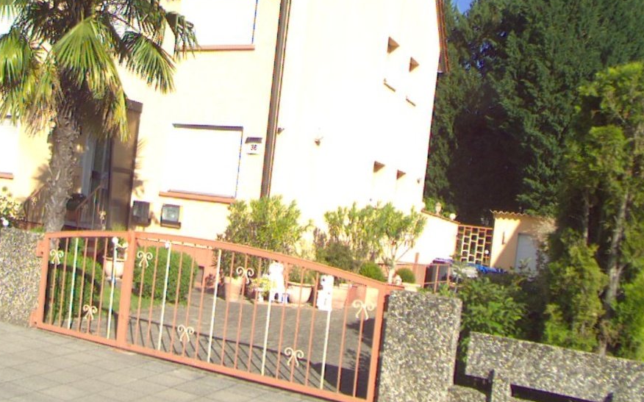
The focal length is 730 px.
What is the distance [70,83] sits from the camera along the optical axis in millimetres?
8897

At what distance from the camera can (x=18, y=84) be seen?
8704 mm

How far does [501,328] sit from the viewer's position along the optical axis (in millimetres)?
5781

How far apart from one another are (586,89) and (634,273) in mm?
1361

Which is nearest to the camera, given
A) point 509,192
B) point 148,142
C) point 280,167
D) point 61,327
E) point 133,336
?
point 61,327

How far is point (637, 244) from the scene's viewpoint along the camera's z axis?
5288mm

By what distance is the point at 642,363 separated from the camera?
5557 millimetres

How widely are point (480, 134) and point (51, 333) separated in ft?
119

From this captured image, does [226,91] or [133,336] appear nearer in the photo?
[133,336]

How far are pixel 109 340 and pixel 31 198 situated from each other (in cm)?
928

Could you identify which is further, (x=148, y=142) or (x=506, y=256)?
(x=506, y=256)

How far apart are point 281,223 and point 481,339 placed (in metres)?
6.49

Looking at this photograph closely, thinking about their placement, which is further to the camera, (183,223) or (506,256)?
(506,256)

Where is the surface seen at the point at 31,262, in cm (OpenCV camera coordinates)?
(-295, 60, 702)

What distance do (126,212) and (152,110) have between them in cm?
200

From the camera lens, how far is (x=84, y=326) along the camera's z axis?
24.8ft

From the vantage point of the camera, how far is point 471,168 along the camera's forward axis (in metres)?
39.9

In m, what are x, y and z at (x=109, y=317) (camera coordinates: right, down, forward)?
(-2.53, 1.35, 8.36)

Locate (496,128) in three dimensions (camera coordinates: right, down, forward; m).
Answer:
(8.07, -3.30, 36.70)

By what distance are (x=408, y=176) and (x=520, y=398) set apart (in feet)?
42.9

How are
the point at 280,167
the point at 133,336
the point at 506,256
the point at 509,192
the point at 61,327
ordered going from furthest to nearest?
1. the point at 509,192
2. the point at 506,256
3. the point at 280,167
4. the point at 133,336
5. the point at 61,327

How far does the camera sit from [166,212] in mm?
13483

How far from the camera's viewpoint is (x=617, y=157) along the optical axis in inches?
212
